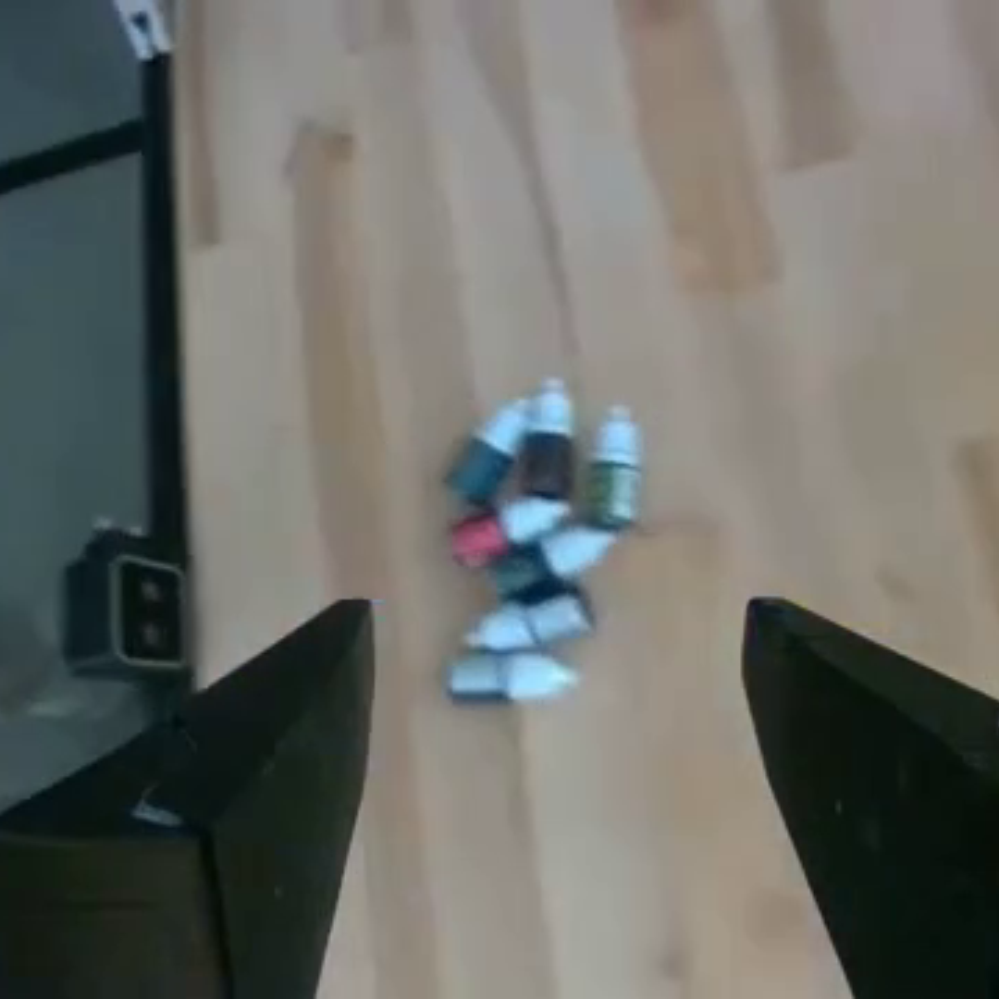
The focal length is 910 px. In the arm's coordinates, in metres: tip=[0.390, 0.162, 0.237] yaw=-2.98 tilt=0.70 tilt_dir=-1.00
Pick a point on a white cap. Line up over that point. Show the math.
White cap: pixel (556, 417)
Spot straight below the gripper: (729, 716)
Gap right in the picture ≈ -0.058 m
Gap up in the picture ≈ 0.116 m
Picture right, in the arm's axes = (cos(yaw), sin(yaw)) = (cos(-2.98), sin(-2.98)) = (-0.987, -0.161)
Picture up, in the arm's axes = (-sin(yaw), cos(yaw)) = (0.161, -0.987)
Move = gap right × picture right + gap up × picture up = -0.058 × (-0.987, -0.161) + 0.116 × (0.161, -0.987) = (0.076, -0.105) m
Goal = tip + move = (0.390, 0.162) + (0.076, -0.105) = (0.466, 0.057) m
Length of the move = √(0.076² + (-0.105)²) = 0.130 m
Already lined up (within 0.02 m)? 0.130 ≥ 0.02, so no
